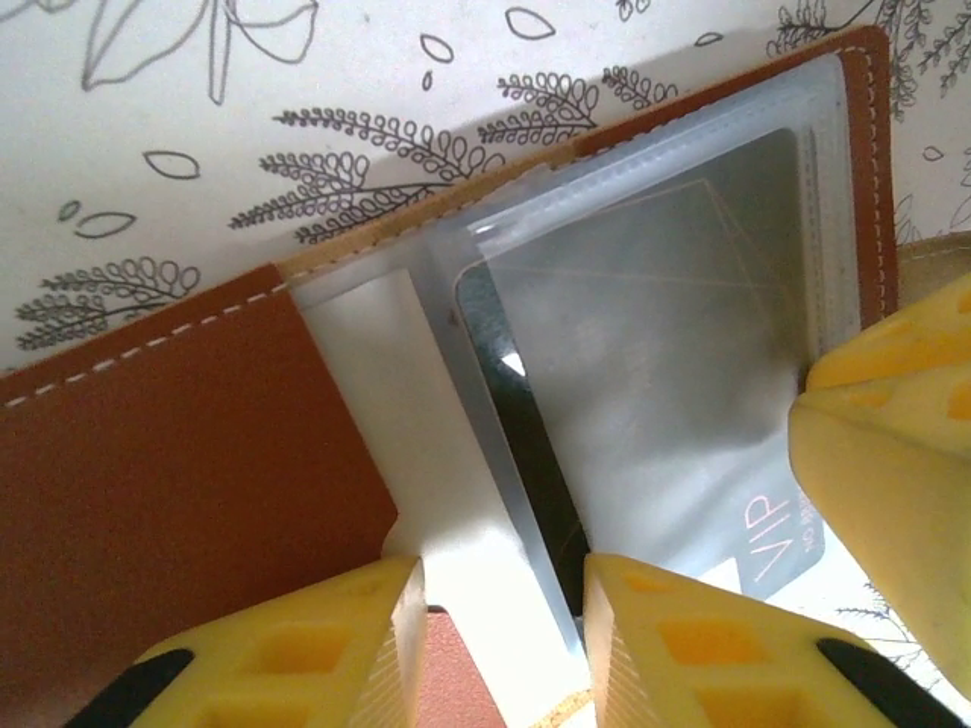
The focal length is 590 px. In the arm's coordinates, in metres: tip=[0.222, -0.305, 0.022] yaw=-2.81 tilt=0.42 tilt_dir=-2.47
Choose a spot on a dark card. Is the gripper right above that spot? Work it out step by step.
Dark card: at (534, 455)
Where the gripper would land: (490, 563)
Gap right in the image ~ 0.007 m
Gap up in the image ~ 0.019 m
Image right, in the arm's axes = (cos(yaw), sin(yaw)) = (cos(-2.81), sin(-2.81)) = (-0.946, -0.326)
Image up, in the arm's axes = (-sin(yaw), cos(yaw)) = (0.326, -0.946)
Move = gap right * image right + gap up * image up = 0.007 * (-0.946, -0.326) + 0.019 * (0.326, -0.946) = (0.000, -0.020) m
Target = tip + move = (0.222, -0.305) + (0.000, -0.020) = (0.222, -0.325) m
Distance to move = sqrt(0.000**2 + (-0.020)**2) = 0.02000 m
Lined up (within 0.02 m)? 0.02000 >= 0.02, so no
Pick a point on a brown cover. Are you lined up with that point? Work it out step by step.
Brown cover: at (167, 455)
Where the gripper would land: (490, 563)
Gap right in the image ~ -0.044 m
Gap up in the image ~ 0.028 m
Image right, in the arm's axes = (cos(yaw), sin(yaw)) = (cos(-2.81), sin(-2.81)) = (-0.946, -0.326)
Image up, in the arm's axes = (-sin(yaw), cos(yaw)) = (0.326, -0.946)
Move = gap right * image right + gap up * image up = -0.044 * (-0.946, -0.326) + 0.028 * (0.326, -0.946) = (0.051, -0.012) m
Target = tip + move = (0.222, -0.305) + (0.051, -0.012) = (0.273, -0.317) m
Distance to move = sqrt(0.051**2 + (-0.012)**2) = 0.052 m
Lined up (within 0.02 m)? 0.052 >= 0.02, so no
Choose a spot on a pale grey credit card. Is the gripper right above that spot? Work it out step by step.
Pale grey credit card: at (683, 349)
Where the gripper would land: (490, 563)
Gap right in the image ~ 0.034 m
Gap up in the image ~ 0.033 m
Image right, in the arm's axes = (cos(yaw), sin(yaw)) = (cos(-2.81), sin(-2.81)) = (-0.946, -0.326)
Image up, in the arm's axes = (-sin(yaw), cos(yaw)) = (0.326, -0.946)
Move = gap right * image right + gap up * image up = 0.034 * (-0.946, -0.326) + 0.033 * (0.326, -0.946) = (-0.021, -0.042) m
Target = tip + move = (0.222, -0.305) + (-0.021, -0.042) = (0.201, -0.347) m
Distance to move = sqrt((-0.021)**2 + (-0.042)**2) = 0.047 m
Lined up (within 0.02 m)? 0.047 >= 0.02, so no
